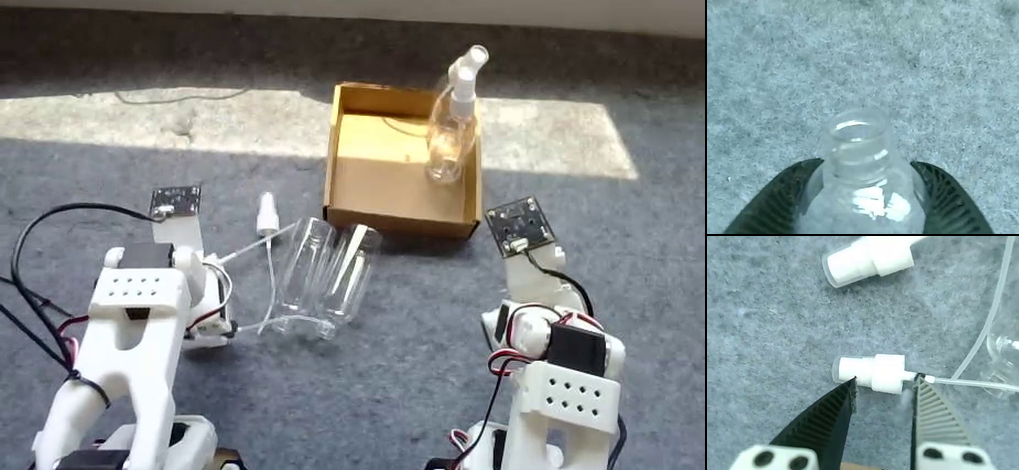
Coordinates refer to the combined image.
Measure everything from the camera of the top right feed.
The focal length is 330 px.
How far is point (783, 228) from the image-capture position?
89 millimetres

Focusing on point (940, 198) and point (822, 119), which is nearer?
point (940, 198)

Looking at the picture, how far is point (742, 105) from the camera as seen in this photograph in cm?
17.1

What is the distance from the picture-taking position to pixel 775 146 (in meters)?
0.176

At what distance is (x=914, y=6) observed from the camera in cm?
18.0

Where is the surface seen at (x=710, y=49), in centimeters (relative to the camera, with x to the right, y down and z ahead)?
(-7.4, -3.3, 16.7)

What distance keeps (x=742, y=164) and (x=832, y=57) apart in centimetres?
7.1

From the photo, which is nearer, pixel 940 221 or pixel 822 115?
pixel 940 221

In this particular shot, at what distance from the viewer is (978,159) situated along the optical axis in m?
0.193

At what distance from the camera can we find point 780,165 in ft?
0.580

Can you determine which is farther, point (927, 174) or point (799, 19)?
point (799, 19)

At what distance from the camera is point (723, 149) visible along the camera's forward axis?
0.172 m

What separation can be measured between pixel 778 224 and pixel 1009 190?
6.10 inches

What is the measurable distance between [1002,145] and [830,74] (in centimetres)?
10.9

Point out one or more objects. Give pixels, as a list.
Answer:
- clear bottle (859,222)

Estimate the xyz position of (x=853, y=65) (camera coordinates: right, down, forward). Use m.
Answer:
(-0.005, -0.028, 0.178)

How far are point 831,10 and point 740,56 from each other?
2.04 inches

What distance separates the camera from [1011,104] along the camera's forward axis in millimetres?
193
